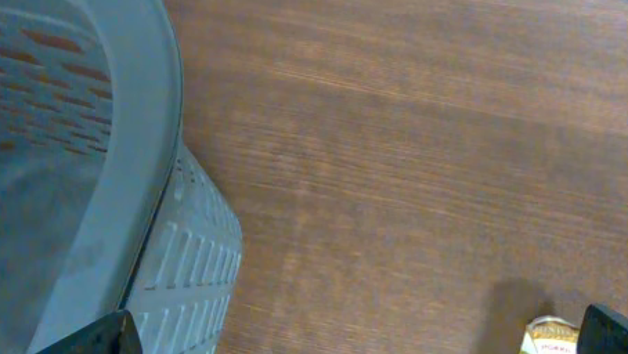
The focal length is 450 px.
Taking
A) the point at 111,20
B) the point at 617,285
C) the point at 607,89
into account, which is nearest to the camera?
the point at 111,20

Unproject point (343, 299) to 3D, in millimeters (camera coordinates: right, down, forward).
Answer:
(26, 103, 380)

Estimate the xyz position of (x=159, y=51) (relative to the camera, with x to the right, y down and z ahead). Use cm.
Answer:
(-4.5, -3.7, 13.9)

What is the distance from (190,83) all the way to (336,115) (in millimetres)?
147

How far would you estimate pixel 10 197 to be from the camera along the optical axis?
41.1cm

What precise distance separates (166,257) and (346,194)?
0.22m

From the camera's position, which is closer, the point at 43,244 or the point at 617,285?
the point at 617,285

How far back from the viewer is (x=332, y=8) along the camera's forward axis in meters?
0.45

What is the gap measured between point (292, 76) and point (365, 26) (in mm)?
89

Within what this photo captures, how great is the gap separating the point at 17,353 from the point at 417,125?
1.241 feet

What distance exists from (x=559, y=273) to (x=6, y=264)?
1.517 feet

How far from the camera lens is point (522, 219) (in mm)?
378

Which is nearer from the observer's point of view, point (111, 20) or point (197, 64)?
point (111, 20)

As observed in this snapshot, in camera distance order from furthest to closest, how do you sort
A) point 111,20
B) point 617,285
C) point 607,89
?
point 607,89 > point 617,285 > point 111,20

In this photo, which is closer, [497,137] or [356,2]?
[497,137]

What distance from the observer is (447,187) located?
39.3cm

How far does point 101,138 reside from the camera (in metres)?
0.36

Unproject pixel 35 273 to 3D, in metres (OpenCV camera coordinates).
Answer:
(-0.227, 0.079, 0.392)

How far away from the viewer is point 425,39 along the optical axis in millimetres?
432

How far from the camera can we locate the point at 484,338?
35.8 centimetres

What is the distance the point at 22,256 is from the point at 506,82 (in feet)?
1.48

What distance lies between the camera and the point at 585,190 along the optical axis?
14.83 inches

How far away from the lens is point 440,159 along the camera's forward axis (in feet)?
1.31
